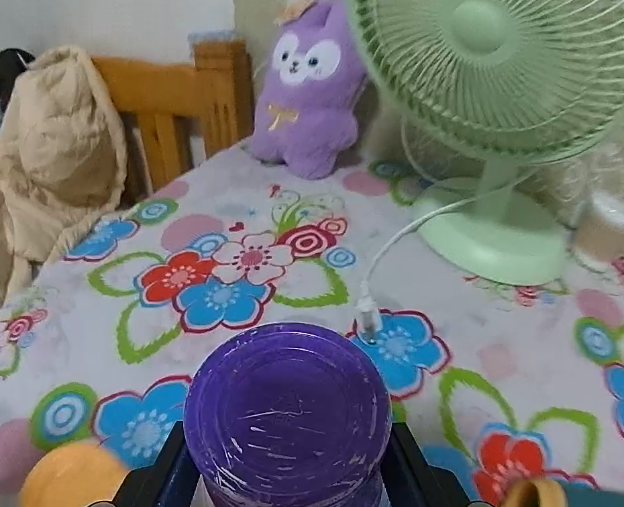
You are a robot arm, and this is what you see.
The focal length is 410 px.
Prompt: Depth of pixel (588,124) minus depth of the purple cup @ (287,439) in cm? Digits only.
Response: 13.5

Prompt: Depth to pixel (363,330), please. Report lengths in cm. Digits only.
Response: 29.8

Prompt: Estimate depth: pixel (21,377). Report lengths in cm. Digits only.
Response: 24.8

